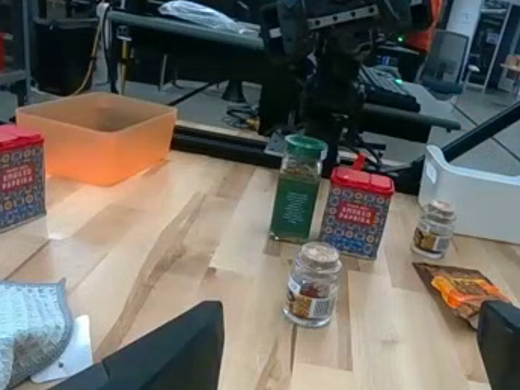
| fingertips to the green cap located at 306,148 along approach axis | 39.2 centimetres |
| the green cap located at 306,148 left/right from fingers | 1.4 centimetres left |
